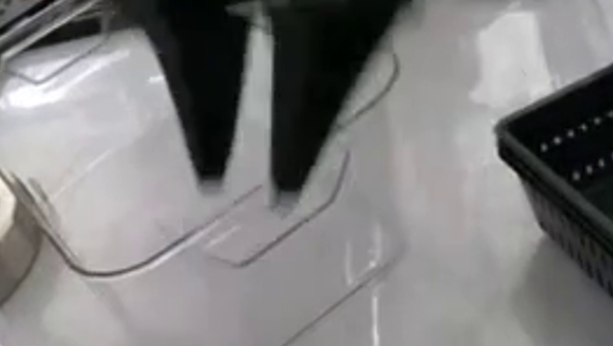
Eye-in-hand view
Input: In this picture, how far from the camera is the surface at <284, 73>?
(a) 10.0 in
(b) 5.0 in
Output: (a)
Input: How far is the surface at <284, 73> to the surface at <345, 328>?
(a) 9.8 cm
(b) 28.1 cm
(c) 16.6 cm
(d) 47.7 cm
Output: (c)
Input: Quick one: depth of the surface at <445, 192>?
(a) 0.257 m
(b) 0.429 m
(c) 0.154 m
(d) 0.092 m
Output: (b)
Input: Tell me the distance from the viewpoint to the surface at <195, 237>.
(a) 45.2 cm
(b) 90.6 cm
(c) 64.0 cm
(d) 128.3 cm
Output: (a)
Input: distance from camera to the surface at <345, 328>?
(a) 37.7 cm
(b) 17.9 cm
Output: (a)
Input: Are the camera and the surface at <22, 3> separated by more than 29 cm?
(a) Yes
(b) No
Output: (a)
